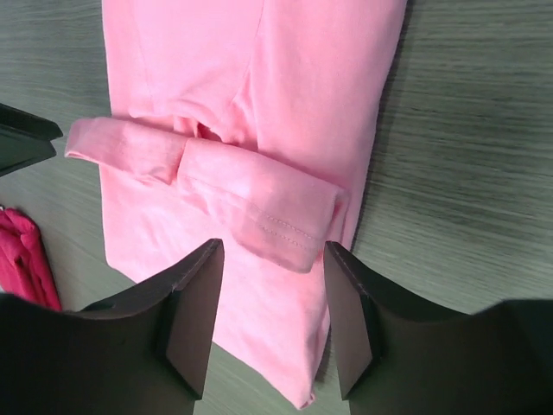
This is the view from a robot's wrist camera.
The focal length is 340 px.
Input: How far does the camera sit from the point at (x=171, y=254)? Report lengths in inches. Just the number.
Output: 10.8
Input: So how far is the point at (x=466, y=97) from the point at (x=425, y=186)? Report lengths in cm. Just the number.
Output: 4.1
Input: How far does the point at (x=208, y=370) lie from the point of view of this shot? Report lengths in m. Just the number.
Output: 0.326
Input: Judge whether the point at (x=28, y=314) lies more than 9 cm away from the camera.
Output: no
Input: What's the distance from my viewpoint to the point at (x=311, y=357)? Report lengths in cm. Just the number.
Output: 20.1
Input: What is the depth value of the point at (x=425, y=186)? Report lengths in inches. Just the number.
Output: 6.1
